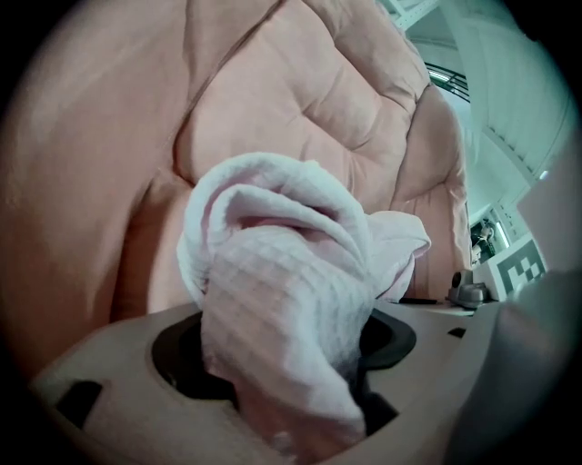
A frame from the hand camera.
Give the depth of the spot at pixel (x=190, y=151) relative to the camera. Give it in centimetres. 8.4 centimetres
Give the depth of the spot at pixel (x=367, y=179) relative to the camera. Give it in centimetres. 20.1 centimetres
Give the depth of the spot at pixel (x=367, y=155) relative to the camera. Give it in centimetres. 19.3 centimetres
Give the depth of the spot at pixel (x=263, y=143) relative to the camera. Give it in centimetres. 11.5 centimetres
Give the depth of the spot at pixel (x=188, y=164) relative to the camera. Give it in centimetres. 8.9 centimetres
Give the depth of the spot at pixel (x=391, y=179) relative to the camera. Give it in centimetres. 21.4 centimetres
